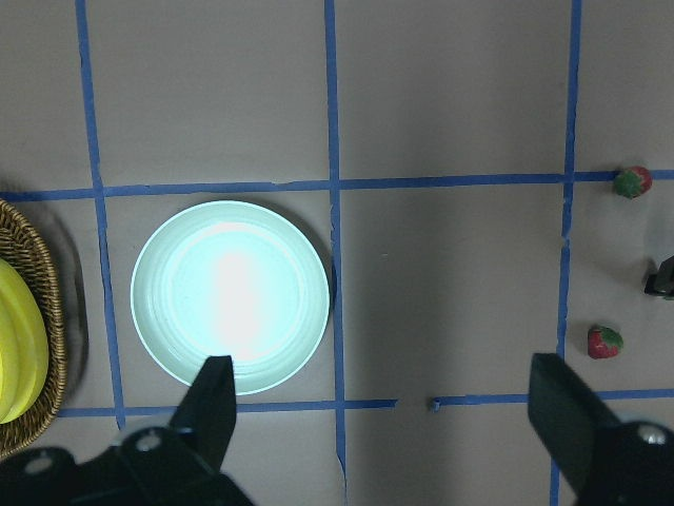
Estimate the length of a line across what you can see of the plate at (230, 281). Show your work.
True span ≈ 19.8 cm
Edge pixels: (132, 276), (328, 315)
Span in the image = √((328 − 132)² + (315 − 276)²) = 200 px
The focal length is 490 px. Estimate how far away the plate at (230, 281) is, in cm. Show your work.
Distance from the camera = focal length × true span / span in the image = 490 × 19.8 / 200 = 48.5 cm
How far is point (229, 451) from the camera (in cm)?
53.8
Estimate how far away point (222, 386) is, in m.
0.13
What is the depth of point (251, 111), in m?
0.48
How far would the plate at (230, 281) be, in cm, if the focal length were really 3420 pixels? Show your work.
Distance from the camera = focal length × true span / span in the image = 3420 × 19.8 / 200 = 338.6 cm
